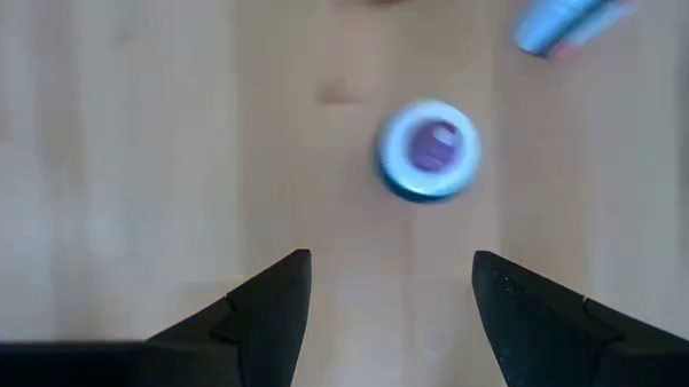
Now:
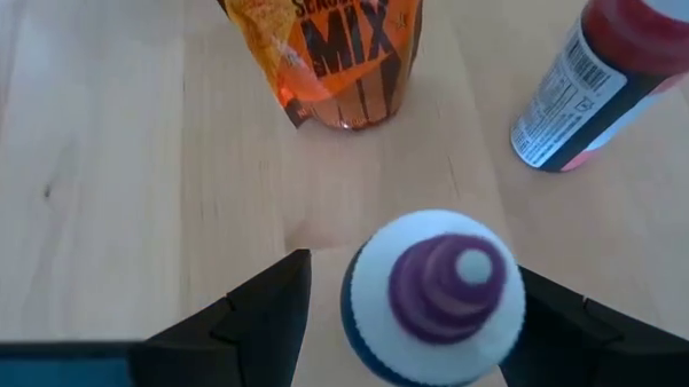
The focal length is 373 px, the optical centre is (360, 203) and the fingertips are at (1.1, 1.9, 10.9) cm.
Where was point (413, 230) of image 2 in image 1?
[417, 112]
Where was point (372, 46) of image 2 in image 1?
out of view
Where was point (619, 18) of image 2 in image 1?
out of view
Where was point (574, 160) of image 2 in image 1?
[558, 48]
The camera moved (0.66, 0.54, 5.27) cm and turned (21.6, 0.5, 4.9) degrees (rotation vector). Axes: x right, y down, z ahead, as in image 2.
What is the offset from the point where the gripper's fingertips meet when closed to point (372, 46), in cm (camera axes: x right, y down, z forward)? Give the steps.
Same point in image 1: out of view, so can't triangulate
Depth ≈ 13.9 cm
Right of the camera = (x - centre x) · depth / focal length = (372 - 360) · 13.9 / 373 = 0.4 cm
Down from the camera = (y - centre y) · depth / focal length = (46 - 203) · 13.9 / 373 = -5.9 cm
From the fingertips = (right, down, depth) - fingertips = (0.4, -5.9, 13.9) - (1.1, 1.9, 10.9) = (-0.7, -7.8, 3.0) cm
Between the fingers? no
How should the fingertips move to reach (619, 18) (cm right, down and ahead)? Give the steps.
Same point in image 1: out of view, so can't triangulate
Depth ≈ 9.4 cm
Right of the camera = (x - centre x) · depth / focal length = (619 - 360) · 9.4 / 373 = 6.5 cm
Down from the camera = (y - centre y) · depth / focal length = (18 - 203) · 9.4 / 373 = -4.7 cm
From the fingertips = (right, down, depth) - fingertips = (6.5, -4.7, 9.4) - (1.1, 1.9, 10.9) = (5.4, -6.6, -1.5) cm
Between the fingers? no
